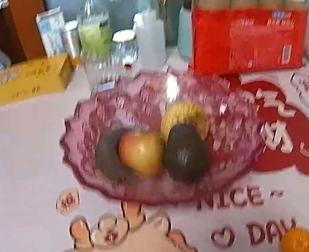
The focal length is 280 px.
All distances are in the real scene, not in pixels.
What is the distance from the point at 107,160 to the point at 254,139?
7.48 inches

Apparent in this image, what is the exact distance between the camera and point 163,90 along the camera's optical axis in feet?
1.558

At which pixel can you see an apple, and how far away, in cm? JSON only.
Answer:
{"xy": [141, 151], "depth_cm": 34.2}

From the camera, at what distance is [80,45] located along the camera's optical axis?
64.4 centimetres

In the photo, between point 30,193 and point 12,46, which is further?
point 12,46

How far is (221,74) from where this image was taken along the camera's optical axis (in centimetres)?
58.2

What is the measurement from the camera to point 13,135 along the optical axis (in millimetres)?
495

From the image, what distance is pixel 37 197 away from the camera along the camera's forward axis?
37.5 centimetres

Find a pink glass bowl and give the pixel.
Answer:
[233,151]

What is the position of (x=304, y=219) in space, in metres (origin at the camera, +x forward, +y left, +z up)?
(0.313, -0.201, -0.114)

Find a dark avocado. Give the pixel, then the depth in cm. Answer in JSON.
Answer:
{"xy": [186, 155], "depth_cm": 32.6}

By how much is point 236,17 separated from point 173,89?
0.202 m

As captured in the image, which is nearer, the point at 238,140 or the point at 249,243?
the point at 249,243

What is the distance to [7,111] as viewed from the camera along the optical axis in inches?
22.31

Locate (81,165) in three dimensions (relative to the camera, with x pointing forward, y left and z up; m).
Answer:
(0.334, 0.091, -0.047)

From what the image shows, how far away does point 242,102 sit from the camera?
1.314ft

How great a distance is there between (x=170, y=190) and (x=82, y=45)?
0.442 metres

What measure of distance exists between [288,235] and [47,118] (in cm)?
46.8

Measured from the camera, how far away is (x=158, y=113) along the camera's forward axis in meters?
0.472

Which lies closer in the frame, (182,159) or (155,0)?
(182,159)
